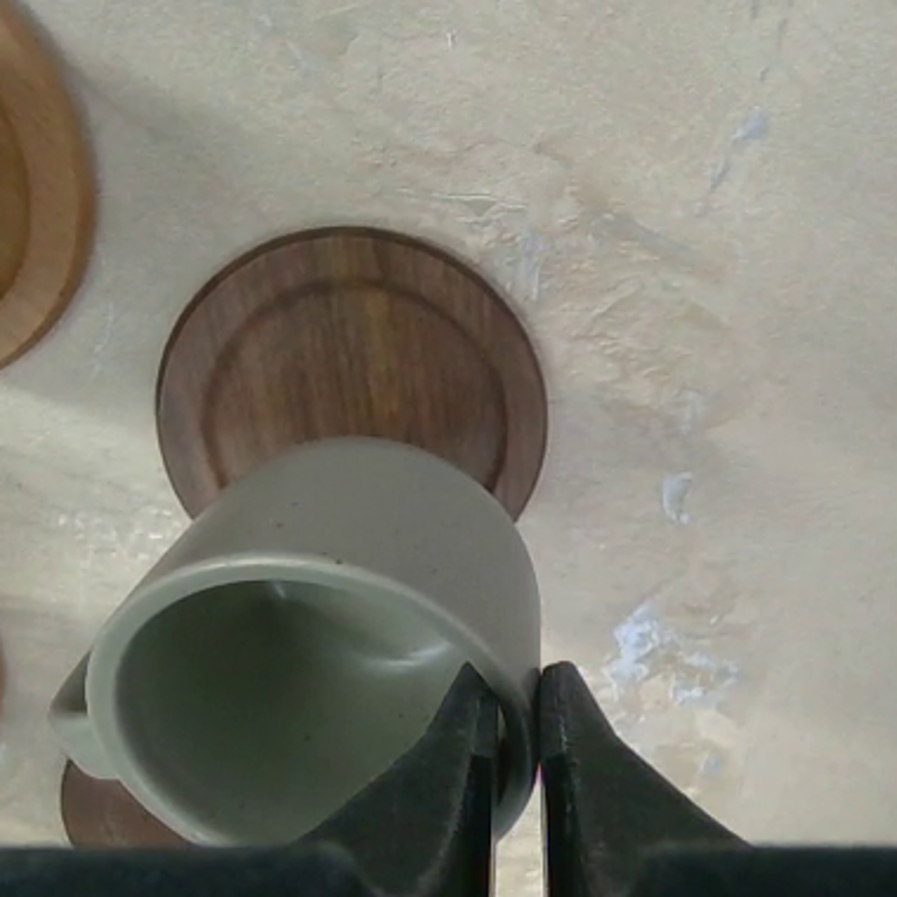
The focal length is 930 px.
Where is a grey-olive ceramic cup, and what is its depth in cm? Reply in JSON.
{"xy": [289, 650], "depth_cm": 17.5}
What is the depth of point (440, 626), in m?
0.125
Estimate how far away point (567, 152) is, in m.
0.201
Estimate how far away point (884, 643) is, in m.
0.274
